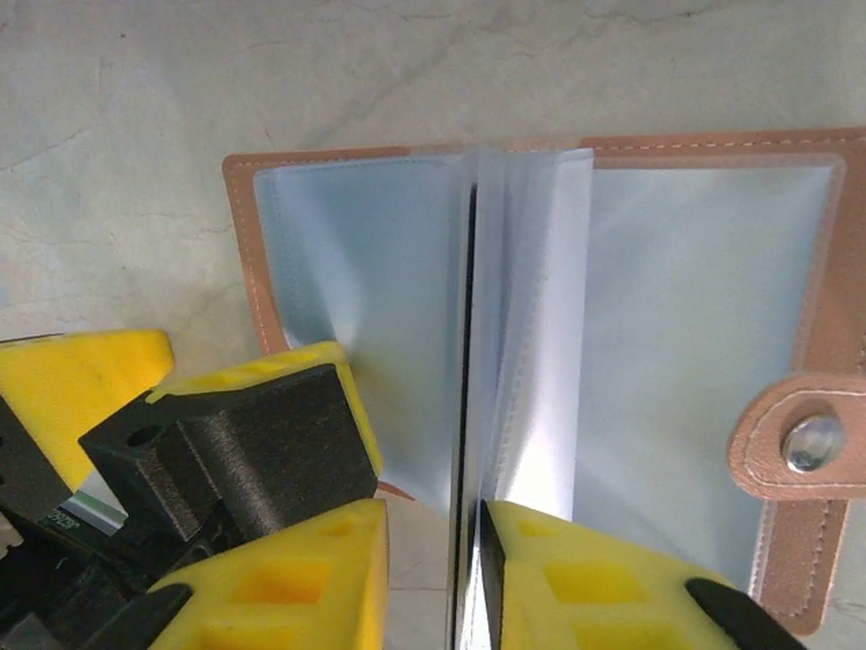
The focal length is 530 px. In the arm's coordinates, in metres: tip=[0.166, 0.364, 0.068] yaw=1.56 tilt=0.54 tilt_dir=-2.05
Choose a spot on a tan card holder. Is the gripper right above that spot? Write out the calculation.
Tan card holder: pixel (807, 501)
Where the gripper would land: (494, 461)
Error right in the image ≈ 0.061 m
Error up in the image ≈ -0.005 m
Image right, in the arm's axes = (cos(yaw), sin(yaw)) = (cos(1.56), sin(1.56)) = (0.011, 1.000)
Image up, in the arm's axes = (-sin(yaw), cos(yaw)) = (-1.000, 0.011)
Move = error right * image right + error up * image up = 0.061 * (0.011, 1.000) + (-0.005) * (-1.000, 0.011) = (0.006, 0.061) m
New position = tip + move = (0.166, 0.364) + (0.006, 0.061) = (0.172, 0.425) m
Length of the move = sqrt(0.006^2 + 0.061^2) = 0.061 m
Lined up (within 0.02 m)? 0.061 >= 0.02, so no
